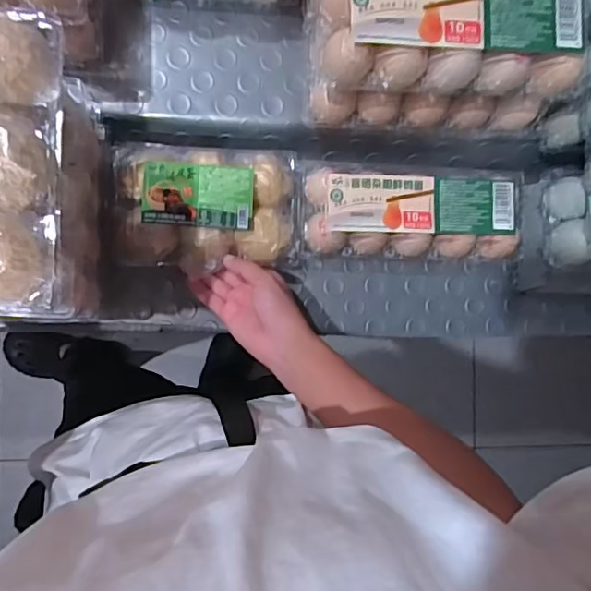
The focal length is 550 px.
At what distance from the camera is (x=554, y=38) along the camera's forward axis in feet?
1.480

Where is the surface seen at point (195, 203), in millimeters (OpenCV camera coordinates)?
(-93, -84, 504)

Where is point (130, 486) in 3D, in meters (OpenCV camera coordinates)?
(-0.105, 0.122, 0.342)

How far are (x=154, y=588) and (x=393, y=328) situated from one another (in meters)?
0.421

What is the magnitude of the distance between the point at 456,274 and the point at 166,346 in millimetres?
822

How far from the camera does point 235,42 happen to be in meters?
0.541

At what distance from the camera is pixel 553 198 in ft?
1.776

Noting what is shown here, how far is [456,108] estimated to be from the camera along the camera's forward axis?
0.523m

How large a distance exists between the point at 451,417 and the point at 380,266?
841mm

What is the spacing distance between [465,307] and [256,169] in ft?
0.888

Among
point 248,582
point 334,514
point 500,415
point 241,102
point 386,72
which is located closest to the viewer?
point 248,582

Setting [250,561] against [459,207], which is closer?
[250,561]

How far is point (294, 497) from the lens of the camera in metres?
0.285

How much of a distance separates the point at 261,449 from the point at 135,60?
0.395m

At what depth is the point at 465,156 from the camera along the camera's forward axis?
0.598 m

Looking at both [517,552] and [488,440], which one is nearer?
[517,552]

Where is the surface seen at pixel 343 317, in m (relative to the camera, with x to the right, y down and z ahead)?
(0.051, 0.024, 0.589)

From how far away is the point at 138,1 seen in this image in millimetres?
529

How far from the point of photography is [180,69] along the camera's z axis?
20.84 inches

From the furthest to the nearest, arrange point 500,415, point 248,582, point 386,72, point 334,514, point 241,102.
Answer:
point 500,415 → point 241,102 → point 386,72 → point 334,514 → point 248,582

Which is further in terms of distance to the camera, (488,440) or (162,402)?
(488,440)

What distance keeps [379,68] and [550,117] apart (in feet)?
0.662

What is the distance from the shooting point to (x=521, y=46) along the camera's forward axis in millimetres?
446
